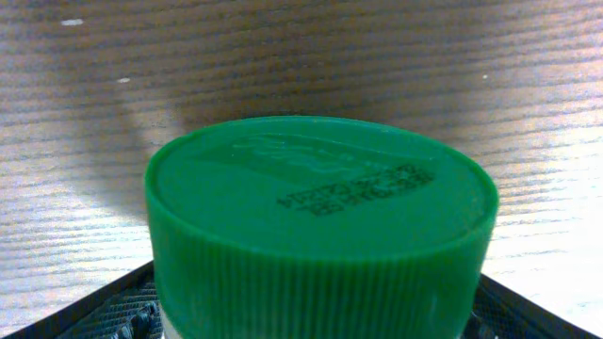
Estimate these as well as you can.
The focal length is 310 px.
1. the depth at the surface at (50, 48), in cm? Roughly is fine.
~8 cm
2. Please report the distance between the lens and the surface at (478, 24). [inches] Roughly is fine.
~3 in
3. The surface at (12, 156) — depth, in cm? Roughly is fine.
~9 cm
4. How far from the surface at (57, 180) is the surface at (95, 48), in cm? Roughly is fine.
~4 cm
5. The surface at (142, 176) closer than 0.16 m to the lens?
Yes
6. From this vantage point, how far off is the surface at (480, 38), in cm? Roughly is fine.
~9 cm
